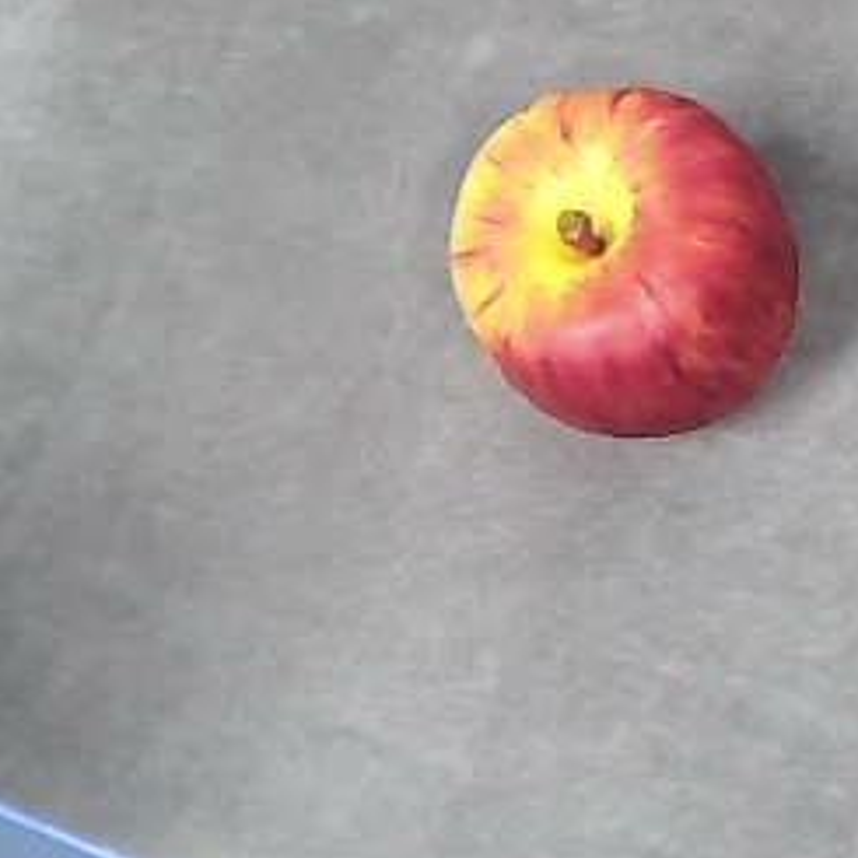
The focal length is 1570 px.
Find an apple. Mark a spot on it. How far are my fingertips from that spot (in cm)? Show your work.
Where the fingertips would meet: pixel (471, 740), depth: about 13.4 cm
Apple: pixel (628, 267), depth: about 30.3 cm
Ahead = object depth - fingertip depth = 30.3 - 13.4 = 16.9 cm
Right of the fingertips: about 3.0 cm
Down from the fingertips: about -5.8 cm
Distance = sqrt(ahead^2 + right^2 + down^2) = sqrt(16.9^2 + 3.0^2 + (-5.8)^2) = 18.1 cm
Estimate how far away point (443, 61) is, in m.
0.410
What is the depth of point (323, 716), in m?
0.363
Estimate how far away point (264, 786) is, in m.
0.363
